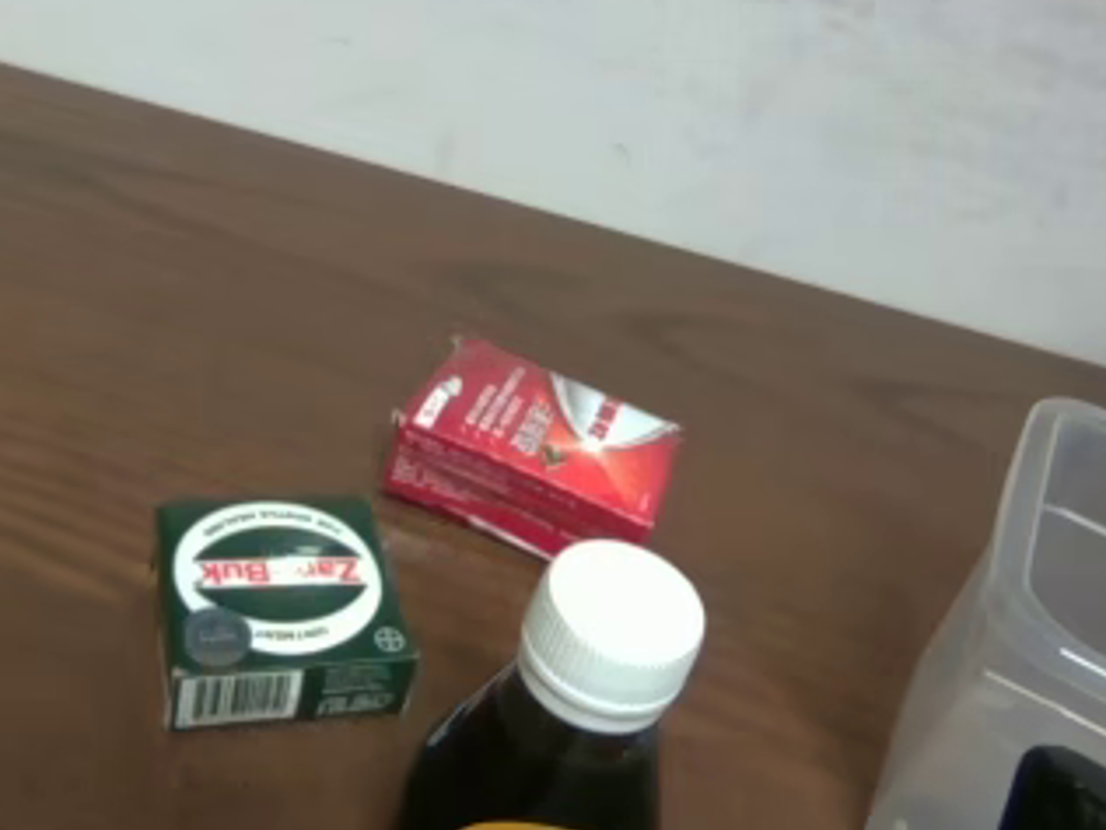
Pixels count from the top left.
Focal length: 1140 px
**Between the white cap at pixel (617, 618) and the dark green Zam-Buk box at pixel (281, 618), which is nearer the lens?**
white cap

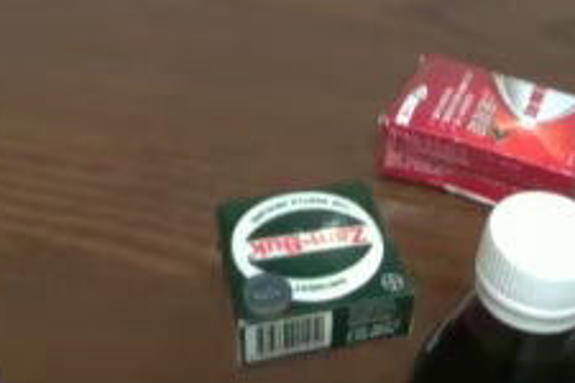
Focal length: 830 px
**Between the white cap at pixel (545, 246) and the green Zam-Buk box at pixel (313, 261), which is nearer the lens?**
white cap

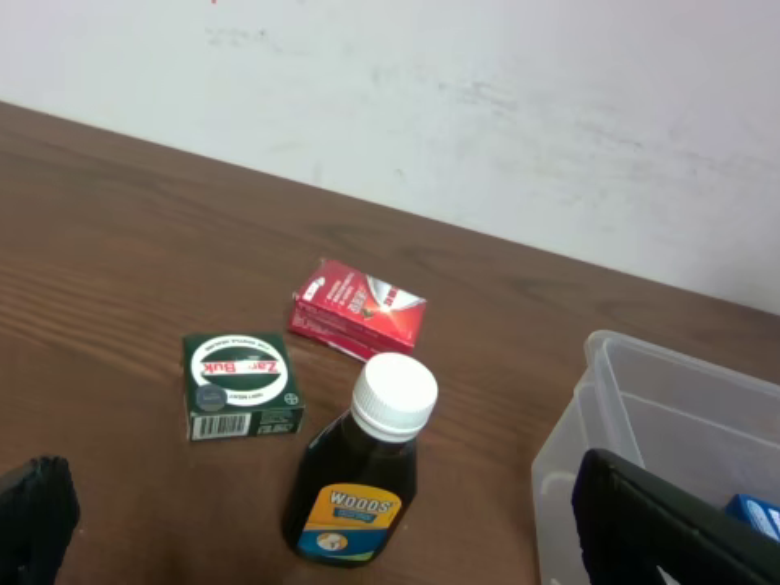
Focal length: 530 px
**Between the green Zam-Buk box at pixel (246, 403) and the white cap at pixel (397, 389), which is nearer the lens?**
white cap

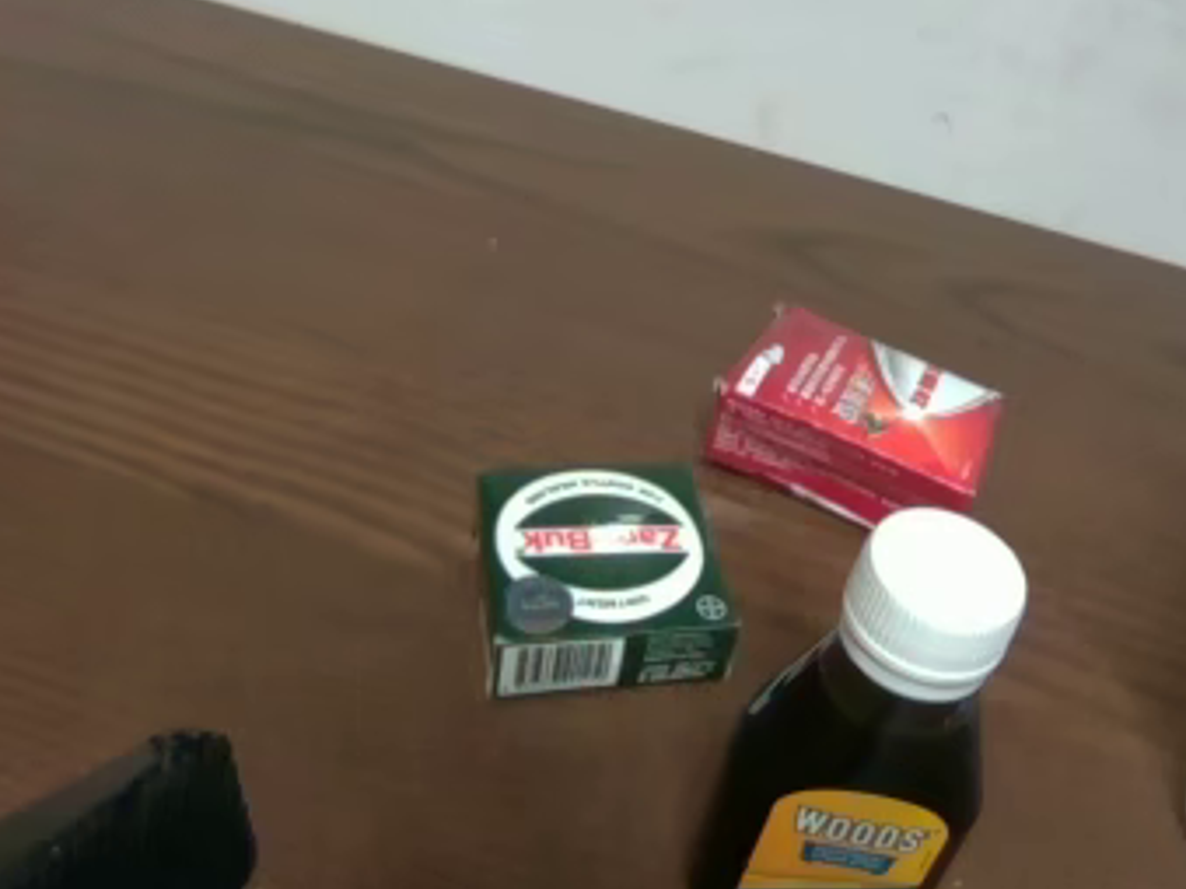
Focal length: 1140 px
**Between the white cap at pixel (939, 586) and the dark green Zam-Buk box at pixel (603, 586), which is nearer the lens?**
white cap

